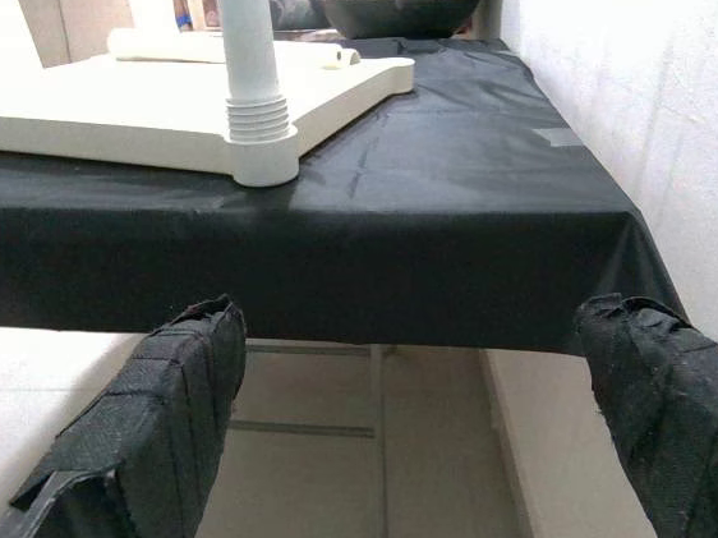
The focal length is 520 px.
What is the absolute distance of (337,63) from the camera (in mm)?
621

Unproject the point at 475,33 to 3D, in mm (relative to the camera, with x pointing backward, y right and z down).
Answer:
(-1129, 261, -525)

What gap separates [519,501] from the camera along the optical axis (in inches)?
34.53

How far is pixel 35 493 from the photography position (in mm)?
58

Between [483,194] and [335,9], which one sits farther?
[335,9]

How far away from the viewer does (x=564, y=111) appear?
27.08 inches

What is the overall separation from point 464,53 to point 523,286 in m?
0.689

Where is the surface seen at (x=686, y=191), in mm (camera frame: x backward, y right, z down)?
(-402, 262, -62)

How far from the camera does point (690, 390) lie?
7.1cm

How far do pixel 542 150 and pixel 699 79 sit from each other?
12.3cm

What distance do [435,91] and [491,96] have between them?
0.243 ft

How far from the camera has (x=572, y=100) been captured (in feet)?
2.149

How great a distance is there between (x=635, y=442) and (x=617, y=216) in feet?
0.888

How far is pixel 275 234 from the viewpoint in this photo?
348 mm

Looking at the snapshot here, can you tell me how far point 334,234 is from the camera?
0.344 metres

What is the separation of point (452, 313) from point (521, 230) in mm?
73

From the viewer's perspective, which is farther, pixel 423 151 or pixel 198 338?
pixel 423 151

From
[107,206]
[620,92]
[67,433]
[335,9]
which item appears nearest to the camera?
[67,433]

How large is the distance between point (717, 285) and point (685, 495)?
1.196 feet

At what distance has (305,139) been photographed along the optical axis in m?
0.423

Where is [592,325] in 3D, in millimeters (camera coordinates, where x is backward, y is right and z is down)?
(-96, 44, 11)

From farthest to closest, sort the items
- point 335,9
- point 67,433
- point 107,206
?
point 335,9 > point 107,206 > point 67,433

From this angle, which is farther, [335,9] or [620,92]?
[335,9]
